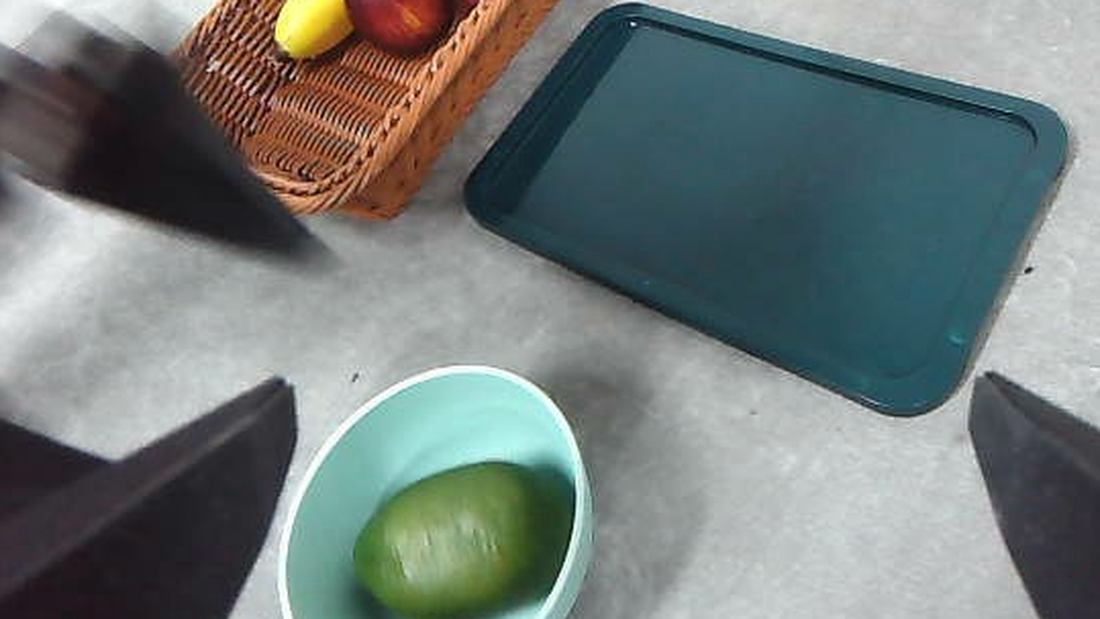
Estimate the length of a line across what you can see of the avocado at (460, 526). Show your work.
Physical span: about 5.4 cm
Opposite edges: (442, 472), (489, 613)
Span in pixels = sqrt((489 - 442)^2 + (613 - 472)^2) = 149 px
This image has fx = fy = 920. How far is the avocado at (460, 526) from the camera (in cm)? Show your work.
Distance = focal length * physical span / span in pixels = 920 * 5.4 / 149 = 33.3 cm
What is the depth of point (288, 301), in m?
0.49
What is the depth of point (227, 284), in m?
0.51
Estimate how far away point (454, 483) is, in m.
0.36
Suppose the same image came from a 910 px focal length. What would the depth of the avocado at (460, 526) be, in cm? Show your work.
Distance = focal length * physical span / span in pixels = 910 * 5.4 / 149 = 33.0 cm
